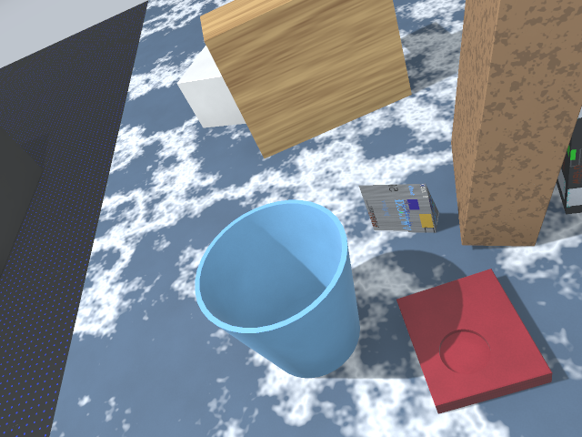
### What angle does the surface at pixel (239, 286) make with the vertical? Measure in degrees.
10°

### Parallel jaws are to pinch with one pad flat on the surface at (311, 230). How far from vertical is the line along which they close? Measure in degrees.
80°

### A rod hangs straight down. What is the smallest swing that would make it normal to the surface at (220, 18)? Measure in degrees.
0°

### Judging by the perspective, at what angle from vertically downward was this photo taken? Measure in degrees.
48°

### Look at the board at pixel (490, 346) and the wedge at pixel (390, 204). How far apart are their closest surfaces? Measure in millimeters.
51mm

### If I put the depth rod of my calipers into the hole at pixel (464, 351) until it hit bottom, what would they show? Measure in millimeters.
3mm

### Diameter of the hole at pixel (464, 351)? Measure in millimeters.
27mm

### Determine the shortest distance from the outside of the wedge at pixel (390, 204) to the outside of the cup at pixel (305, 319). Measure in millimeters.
52mm

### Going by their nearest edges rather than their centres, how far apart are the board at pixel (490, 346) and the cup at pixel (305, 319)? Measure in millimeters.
25mm

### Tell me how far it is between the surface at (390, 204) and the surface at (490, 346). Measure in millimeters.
115mm

